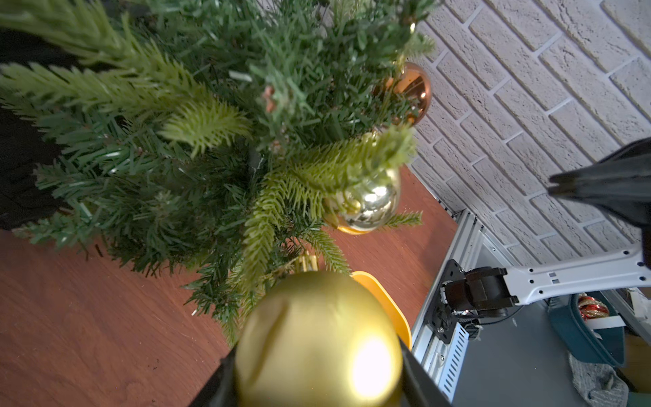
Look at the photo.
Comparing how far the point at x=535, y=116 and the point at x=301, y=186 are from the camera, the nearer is the point at x=301, y=186.
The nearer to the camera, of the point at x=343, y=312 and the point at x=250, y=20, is the point at x=343, y=312.
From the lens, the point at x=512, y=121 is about 55.4 cm away.
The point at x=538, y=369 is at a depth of 59.6 cm.
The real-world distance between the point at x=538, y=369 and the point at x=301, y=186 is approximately 85.4 cm.
